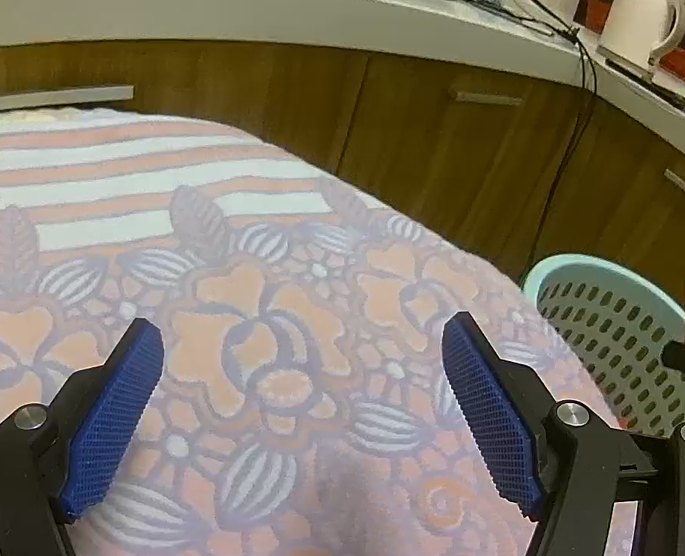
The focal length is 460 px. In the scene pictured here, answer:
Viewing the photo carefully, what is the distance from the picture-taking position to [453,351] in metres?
0.117

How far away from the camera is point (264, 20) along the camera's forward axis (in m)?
0.309

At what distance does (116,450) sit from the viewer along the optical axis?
0.283 feet

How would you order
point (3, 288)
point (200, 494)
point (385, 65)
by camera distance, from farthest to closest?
point (385, 65), point (3, 288), point (200, 494)

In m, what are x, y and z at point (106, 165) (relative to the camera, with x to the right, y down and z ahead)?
(-0.139, -0.063, 0.240)

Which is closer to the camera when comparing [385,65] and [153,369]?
[153,369]

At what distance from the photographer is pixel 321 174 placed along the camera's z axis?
30.5 cm

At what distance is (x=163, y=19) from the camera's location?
0.267m

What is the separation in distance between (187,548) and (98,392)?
77 millimetres

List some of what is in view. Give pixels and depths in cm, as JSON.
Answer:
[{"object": "floral tablecloth", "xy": [6, 279], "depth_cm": 16.7}, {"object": "white counter", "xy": [154, 0], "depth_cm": 25.3}, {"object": "basket", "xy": [605, 315], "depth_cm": 46.3}]

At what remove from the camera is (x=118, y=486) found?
0.431 feet

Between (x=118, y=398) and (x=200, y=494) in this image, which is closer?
(x=118, y=398)

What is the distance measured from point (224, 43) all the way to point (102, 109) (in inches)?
4.33

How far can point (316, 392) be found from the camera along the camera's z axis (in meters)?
0.182

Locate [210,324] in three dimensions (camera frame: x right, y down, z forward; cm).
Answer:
(-5.6, 2.1, 19.1)

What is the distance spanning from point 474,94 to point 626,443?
0.514 m

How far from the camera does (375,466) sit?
0.166 m

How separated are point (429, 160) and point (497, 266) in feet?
1.254
